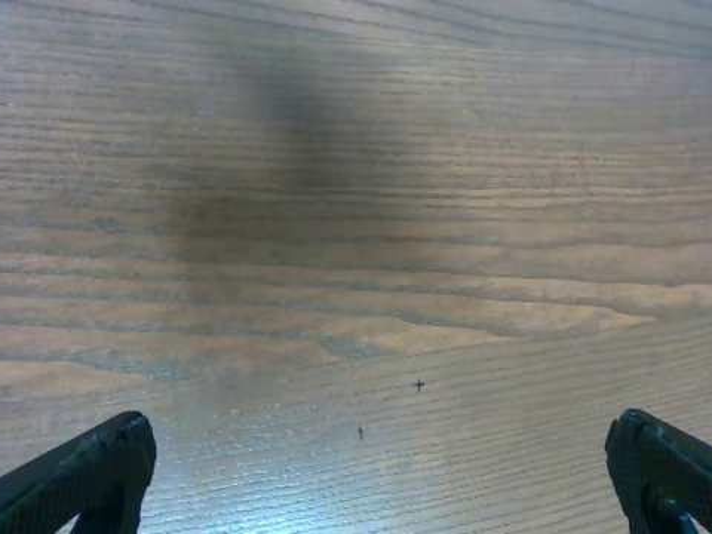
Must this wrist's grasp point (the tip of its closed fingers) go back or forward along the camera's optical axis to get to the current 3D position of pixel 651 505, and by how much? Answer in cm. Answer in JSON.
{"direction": "back", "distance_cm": 1.7}

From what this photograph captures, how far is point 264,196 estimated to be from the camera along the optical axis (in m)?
0.256

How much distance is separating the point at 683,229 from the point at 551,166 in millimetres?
105

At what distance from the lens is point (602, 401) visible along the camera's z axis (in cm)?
27.0

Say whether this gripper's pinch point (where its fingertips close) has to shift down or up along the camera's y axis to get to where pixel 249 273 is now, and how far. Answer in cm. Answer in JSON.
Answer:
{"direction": "up", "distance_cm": 3.0}

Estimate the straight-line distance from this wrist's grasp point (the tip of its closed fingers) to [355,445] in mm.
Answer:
152

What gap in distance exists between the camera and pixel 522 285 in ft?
0.905

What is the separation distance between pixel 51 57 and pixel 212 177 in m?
0.099

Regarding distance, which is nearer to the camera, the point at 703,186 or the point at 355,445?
the point at 355,445

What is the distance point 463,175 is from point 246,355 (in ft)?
0.522

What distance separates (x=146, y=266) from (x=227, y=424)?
0.085 metres

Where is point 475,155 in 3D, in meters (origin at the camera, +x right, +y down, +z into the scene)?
(0.073, -0.068, 0.289)

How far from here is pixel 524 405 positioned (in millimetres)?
260

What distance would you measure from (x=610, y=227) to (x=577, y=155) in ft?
0.170

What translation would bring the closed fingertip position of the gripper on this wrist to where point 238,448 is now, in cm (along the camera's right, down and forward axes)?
(-5.9, 5.0, 13.1)

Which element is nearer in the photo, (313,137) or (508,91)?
(313,137)

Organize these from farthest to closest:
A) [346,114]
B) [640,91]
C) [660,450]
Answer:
[640,91] > [346,114] > [660,450]

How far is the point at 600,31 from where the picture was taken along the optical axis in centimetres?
33.4

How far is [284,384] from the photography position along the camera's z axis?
0.237 m

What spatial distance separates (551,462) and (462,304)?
0.322 feet

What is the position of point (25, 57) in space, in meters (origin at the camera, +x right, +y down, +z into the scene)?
(-0.163, -0.104, 0.246)

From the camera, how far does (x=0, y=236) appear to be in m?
0.226

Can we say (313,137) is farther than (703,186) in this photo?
No

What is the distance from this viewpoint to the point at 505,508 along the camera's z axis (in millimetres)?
245

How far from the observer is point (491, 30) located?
313mm

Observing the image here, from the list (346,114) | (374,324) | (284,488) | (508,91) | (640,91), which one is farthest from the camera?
(640,91)

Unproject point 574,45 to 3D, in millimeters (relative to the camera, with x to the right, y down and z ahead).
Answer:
(153, -155, 326)
